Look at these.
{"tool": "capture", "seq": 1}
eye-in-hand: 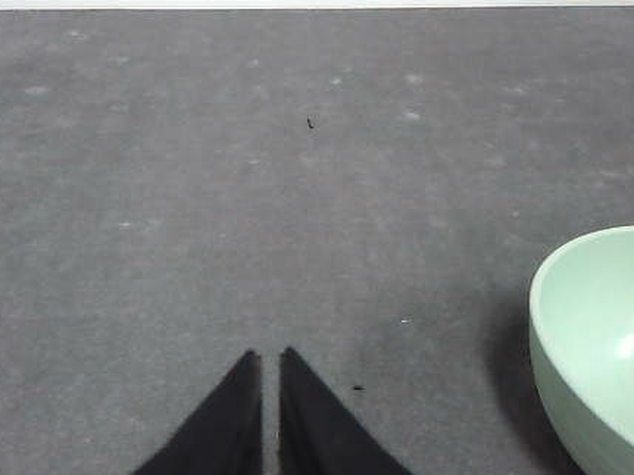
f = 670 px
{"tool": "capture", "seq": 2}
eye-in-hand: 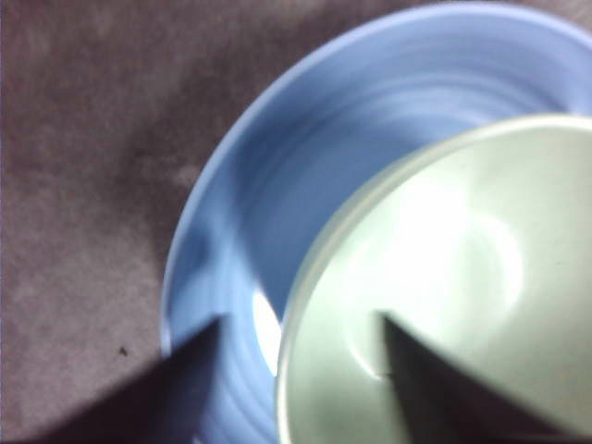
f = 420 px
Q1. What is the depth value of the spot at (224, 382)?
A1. Approx. 151 mm.

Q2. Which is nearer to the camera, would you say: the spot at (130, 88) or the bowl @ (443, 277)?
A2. The spot at (130, 88).

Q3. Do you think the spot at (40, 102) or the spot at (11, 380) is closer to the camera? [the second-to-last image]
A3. The spot at (11, 380).

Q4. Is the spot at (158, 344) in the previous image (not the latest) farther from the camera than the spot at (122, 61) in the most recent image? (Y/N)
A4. Y.

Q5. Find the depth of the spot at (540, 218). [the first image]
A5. Approx. 385 mm.

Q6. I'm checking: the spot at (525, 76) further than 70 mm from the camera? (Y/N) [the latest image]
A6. Y.

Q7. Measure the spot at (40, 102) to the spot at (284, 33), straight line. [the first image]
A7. Approx. 250 mm.

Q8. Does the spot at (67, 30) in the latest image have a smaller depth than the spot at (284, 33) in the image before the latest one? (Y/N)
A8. Y.

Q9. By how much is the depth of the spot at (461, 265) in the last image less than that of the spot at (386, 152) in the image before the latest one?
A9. 281 mm.

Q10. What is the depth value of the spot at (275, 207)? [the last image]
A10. Approx. 145 mm.

